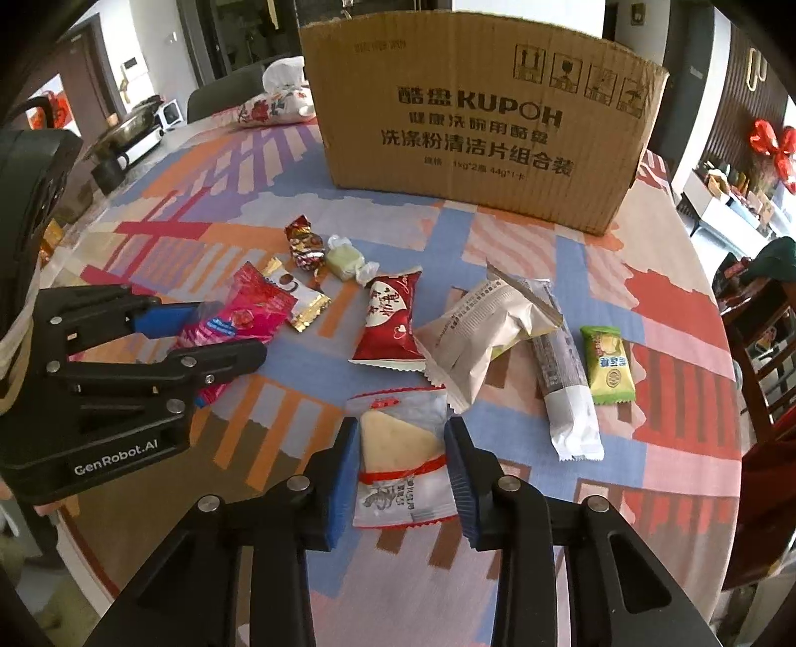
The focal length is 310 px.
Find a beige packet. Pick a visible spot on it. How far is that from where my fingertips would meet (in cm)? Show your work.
Where the fingertips would meet: pixel (405, 427), depth: about 12.9 cm
Beige packet: pixel (498, 313), depth: about 12.5 cm
Ahead = object depth - fingertip depth = 12.5 - 12.9 = -0.4 cm
Right of the fingertips: about 3.9 cm
Down from the fingertips: about -4.9 cm
Distance = sqrt(ahead^2 + right^2 + down^2) = sqrt((-0.4)^2 + 3.9^2 + (-4.9)^2) = 6.3 cm
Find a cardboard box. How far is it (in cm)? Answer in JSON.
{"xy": [493, 111], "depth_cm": 14.2}
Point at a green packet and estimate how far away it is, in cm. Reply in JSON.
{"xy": [612, 385], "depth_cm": 13.0}
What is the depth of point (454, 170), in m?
0.193
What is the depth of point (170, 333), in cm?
13.3
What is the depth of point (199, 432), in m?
0.138
